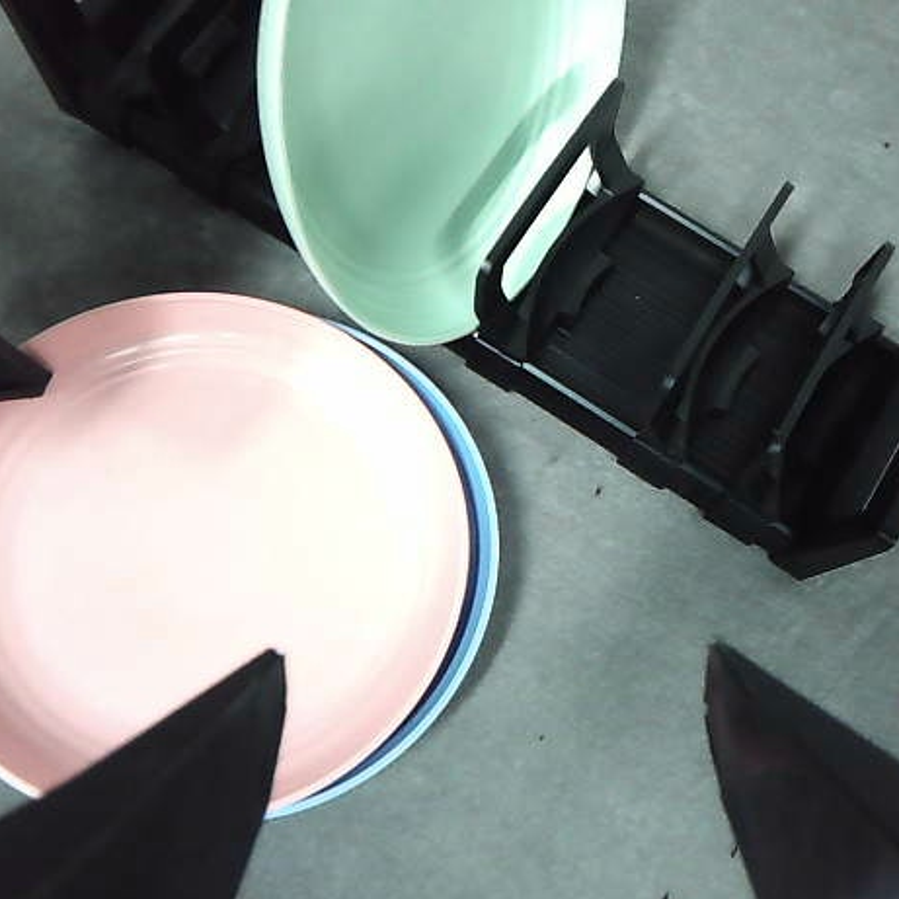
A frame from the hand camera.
Operator: Which way does the pink plate at (227, 486) travel if it's shoved outward, away from the photo's middle, right or left?
Robot: Left.
Operator: Between the pink plate at (227, 486) and the image centre, which has the larger pixel x-coordinate, the object or the centre?
Robot: The centre.
